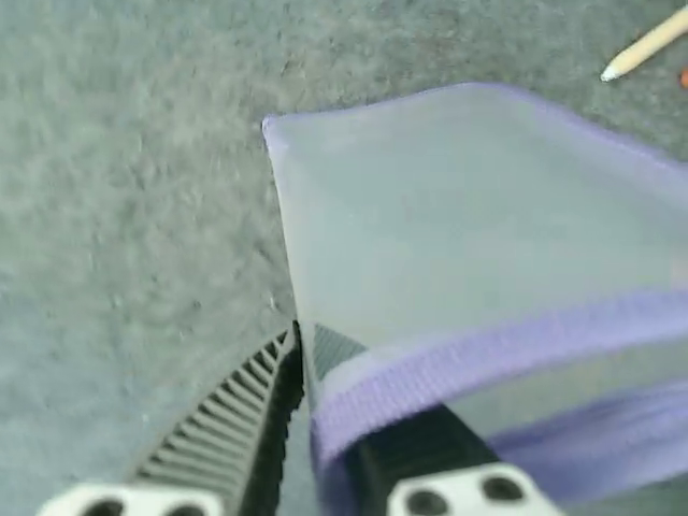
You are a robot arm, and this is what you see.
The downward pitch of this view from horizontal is 85 degrees.
